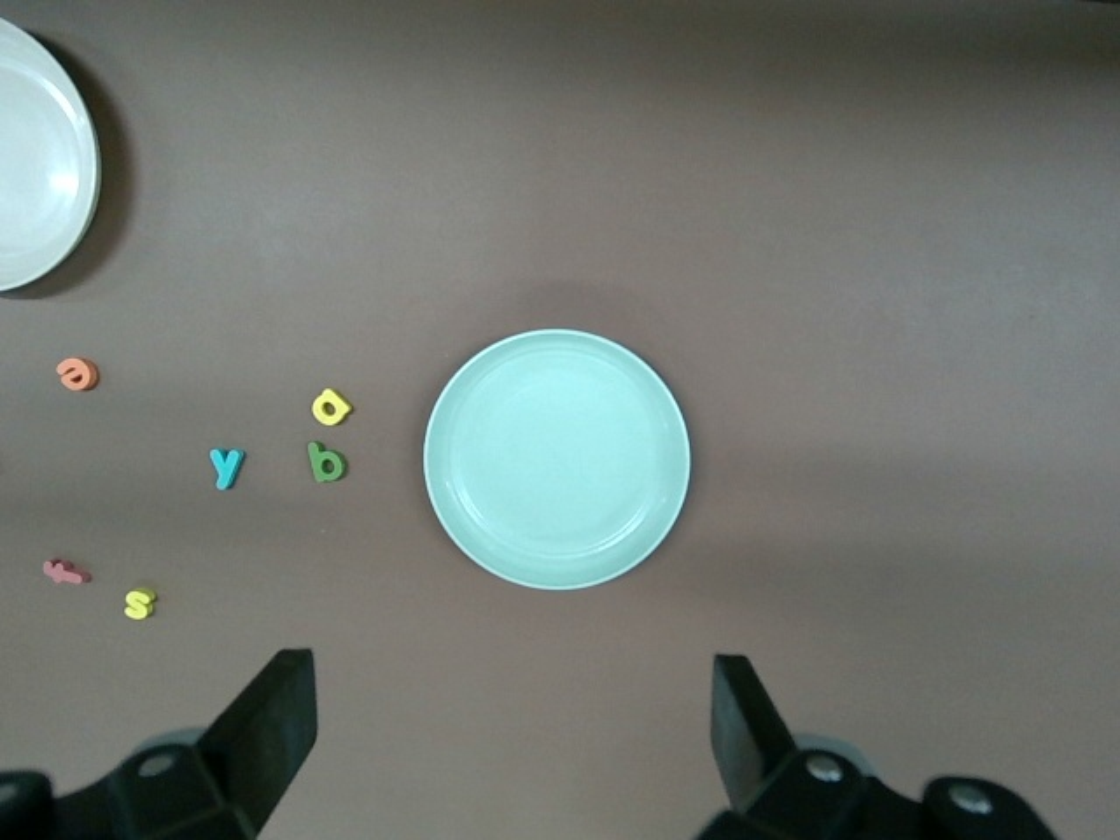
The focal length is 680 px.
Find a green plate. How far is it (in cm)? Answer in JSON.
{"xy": [557, 457], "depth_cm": 52.6}
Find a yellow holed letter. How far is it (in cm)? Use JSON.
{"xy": [329, 406], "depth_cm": 53.5}
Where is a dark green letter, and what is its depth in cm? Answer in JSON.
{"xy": [326, 462], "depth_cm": 54.1}
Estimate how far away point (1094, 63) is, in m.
0.474
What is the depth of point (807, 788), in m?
0.100
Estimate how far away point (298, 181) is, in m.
0.509
